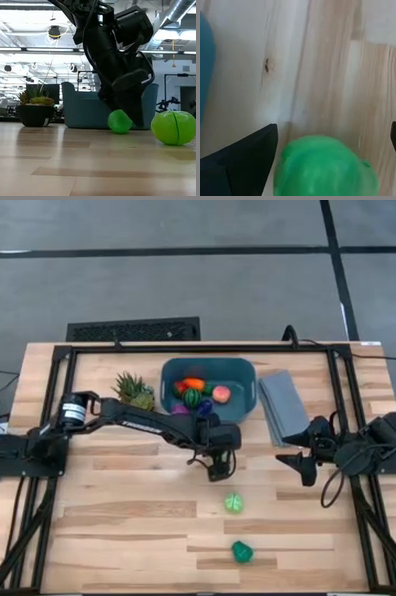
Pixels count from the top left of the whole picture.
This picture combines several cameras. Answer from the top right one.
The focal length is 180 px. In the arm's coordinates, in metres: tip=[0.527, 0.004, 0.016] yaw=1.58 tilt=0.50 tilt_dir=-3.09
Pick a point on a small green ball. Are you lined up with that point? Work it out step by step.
Small green ball: at (323, 166)
Going straight down, the gripper lands at: (331, 130)
Offset right in the picture ~ -0.005 m
Offset up in the picture ~ -0.020 m
Picture right, in the arm's axes = (cos(yaw), sin(yaw)) = (cos(1.58), sin(1.58)) = (-0.009, 1.000)
Picture up, in the arm's axes = (-sin(yaw), cos(yaw)) = (-1.000, -0.009)
Move = offset right * picture right + offset up * picture up = -0.005 * (-0.009, 1.000) + (-0.020) * (-1.000, -0.009) = (0.020, -0.005) m
Target = tip + move = (0.527, 0.004) + (0.020, -0.005) = (0.547, -0.001) m
Distance to move = sqrt(0.020**2 + (-0.005)**2) = 0.021 m
Lined up (within 0.02 m)? 0.021 >= 0.02, so no
